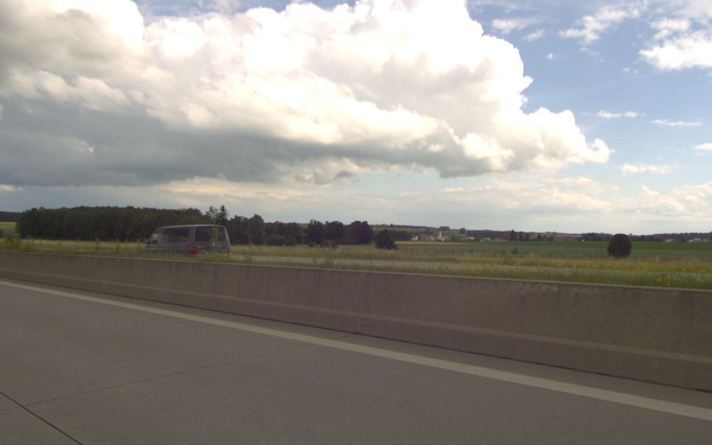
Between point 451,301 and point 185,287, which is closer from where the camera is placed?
point 451,301

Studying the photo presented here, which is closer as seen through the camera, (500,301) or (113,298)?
(500,301)

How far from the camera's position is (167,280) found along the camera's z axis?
12.0 meters

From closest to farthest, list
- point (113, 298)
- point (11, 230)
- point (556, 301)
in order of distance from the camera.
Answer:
point (556, 301)
point (113, 298)
point (11, 230)

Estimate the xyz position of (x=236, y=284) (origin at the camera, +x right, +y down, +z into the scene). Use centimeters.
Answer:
(-221, 113, 1020)

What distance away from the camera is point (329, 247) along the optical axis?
11212 mm

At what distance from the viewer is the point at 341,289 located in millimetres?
8283

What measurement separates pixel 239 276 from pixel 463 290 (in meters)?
4.87

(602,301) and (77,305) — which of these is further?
(77,305)

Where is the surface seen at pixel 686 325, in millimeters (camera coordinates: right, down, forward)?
(3184, 969, 5115)

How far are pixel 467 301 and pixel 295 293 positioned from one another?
331cm

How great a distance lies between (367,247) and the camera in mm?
39267

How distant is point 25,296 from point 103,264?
72.4 inches

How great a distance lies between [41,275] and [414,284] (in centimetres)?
1453

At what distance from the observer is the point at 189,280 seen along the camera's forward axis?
11.4 m

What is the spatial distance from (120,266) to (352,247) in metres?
27.1

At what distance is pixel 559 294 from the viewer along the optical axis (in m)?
6.04

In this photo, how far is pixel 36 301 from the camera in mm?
12696

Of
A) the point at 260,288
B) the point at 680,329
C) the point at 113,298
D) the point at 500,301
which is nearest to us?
the point at 680,329

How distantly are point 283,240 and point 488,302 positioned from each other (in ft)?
44.2

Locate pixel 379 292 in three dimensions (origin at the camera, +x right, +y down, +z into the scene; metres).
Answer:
(0.34, 0.98, 7.79)

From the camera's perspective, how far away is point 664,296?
208 inches

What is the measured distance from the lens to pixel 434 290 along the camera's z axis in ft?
23.6
